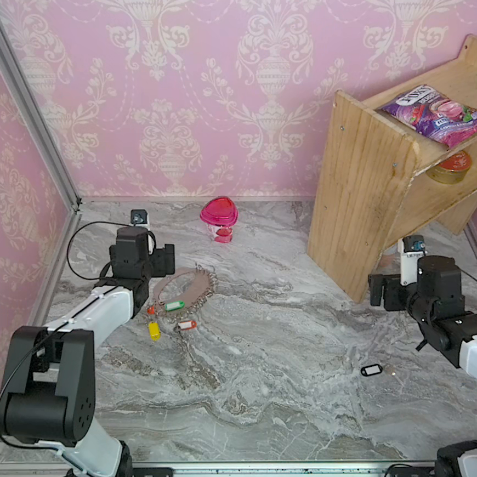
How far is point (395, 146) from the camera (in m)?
0.675
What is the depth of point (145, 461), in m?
0.787
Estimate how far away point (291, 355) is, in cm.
91.9
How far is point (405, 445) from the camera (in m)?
0.797
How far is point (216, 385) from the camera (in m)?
0.874
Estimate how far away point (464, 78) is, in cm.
87.7
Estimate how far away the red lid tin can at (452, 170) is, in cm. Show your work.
Physical span ≈ 10.1 cm
Edges: (433, 181), (471, 159)
Span in pixels = √((471 − 433)² + (181 − 159)²) = 44 px
Focal length ≈ 410 px
Distance = focal length × physical span ÷ span in pixels = 410 × 10.1 ÷ 44 = 94.1 cm
